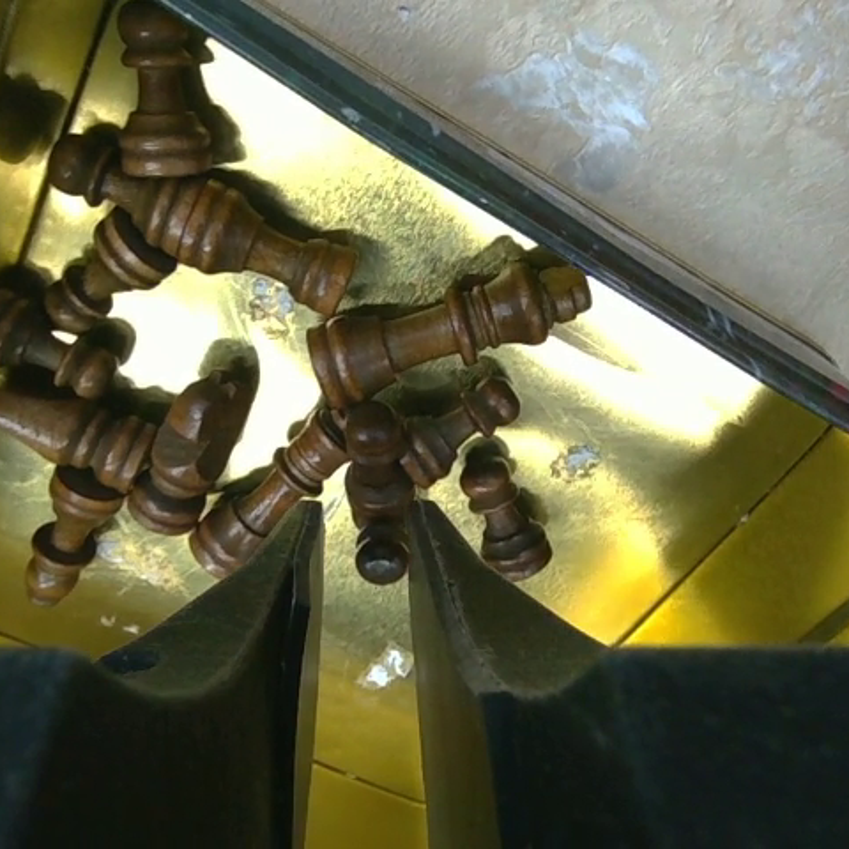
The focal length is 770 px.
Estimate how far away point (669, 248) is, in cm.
15.7
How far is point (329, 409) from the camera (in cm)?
16.4
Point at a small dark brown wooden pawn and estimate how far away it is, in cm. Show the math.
Position in the image: (517, 547)
Endpoints: (467, 452), (529, 575)
Apparent size = √((529 − 467)² + (575 − 452)²) = 138 px
Real size ≈ 3.2 cm
Depth = focal length × real size / apparent size = 770 × 3.2 / 138 = 17.9 cm
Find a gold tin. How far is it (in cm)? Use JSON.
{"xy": [768, 520], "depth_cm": 17.4}
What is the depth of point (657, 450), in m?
0.17
